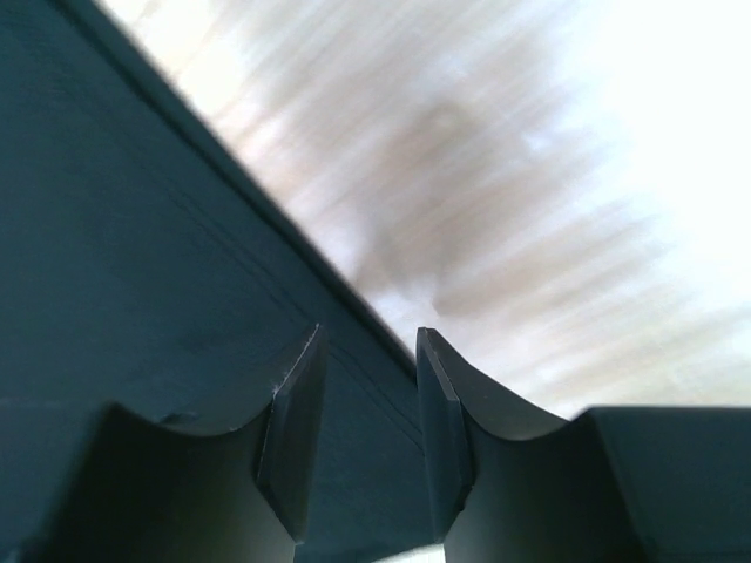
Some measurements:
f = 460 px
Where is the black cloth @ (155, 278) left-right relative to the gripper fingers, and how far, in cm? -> About 8.7cm to the left.
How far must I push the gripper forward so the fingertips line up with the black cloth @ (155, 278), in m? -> Looks like 0.037m.
